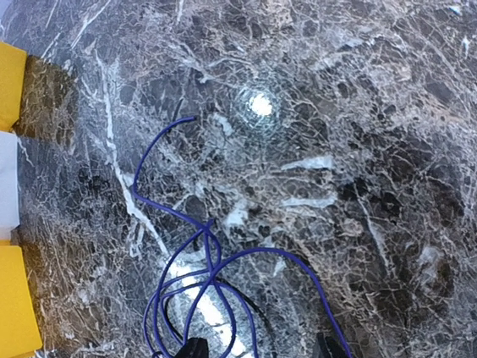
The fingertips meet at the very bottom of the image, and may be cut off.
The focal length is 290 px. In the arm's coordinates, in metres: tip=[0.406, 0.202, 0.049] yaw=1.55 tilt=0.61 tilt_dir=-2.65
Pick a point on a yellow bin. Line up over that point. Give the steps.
Yellow bin: pixel (27, 340)
Where the gripper would land: (284, 322)
Offset right in the picture ≈ -0.238 m
Offset up in the picture ≈ -0.065 m
Picture right, in the arm's axes = (cos(yaw), sin(yaw)) = (cos(1.55), sin(1.55)) = (0.021, 1.000)
Picture up, in the arm's axes = (-sin(yaw), cos(yaw)) = (-1.000, 0.021)
Move = offset right × picture right + offset up × picture up = -0.238 × (0.021, 1.000) + (-0.065) × (-1.000, 0.021) = (0.060, -0.239) m
New position = tip + move = (0.406, 0.202) + (0.060, -0.239) = (0.466, -0.037) m
Length of the move = √(0.060² + (-0.239)²) = 0.246 m
Lined up before moving (within 0.02 m)? 0.246 ≥ 0.02, so no
